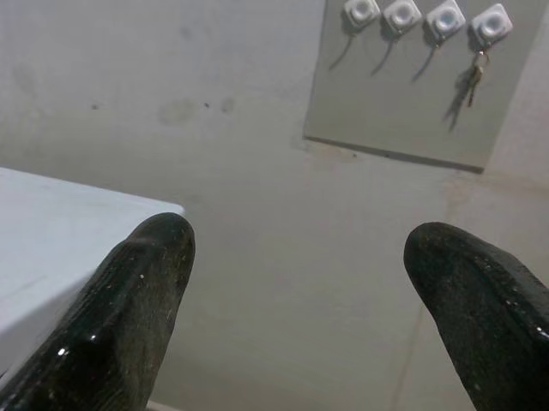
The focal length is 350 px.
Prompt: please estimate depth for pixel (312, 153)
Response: Pixel (312, 153) appears at a camera distance of 0.630 meters.

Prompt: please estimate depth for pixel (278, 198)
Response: Pixel (278, 198) appears at a camera distance of 0.672 meters.

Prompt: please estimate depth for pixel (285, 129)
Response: Pixel (285, 129) appears at a camera distance of 0.629 meters.

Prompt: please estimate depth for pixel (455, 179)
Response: Pixel (455, 179) appears at a camera distance of 0.587 meters.

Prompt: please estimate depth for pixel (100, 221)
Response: Pixel (100, 221) appears at a camera distance of 0.510 meters.

